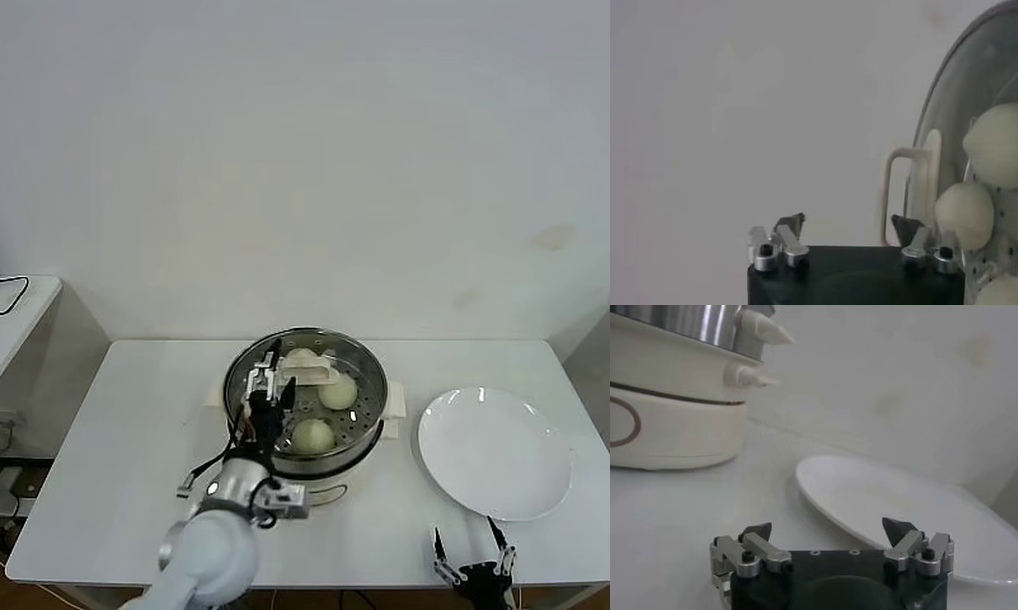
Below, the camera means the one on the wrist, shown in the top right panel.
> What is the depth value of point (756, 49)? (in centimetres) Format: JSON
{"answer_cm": 58.5}
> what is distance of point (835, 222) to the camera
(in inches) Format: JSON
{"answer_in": 21.2}
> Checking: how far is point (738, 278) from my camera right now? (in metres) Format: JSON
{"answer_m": 0.552}
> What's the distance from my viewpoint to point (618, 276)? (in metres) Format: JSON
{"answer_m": 0.586}
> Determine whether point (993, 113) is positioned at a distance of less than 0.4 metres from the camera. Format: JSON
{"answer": true}
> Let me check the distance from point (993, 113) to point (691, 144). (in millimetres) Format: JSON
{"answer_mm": 550}
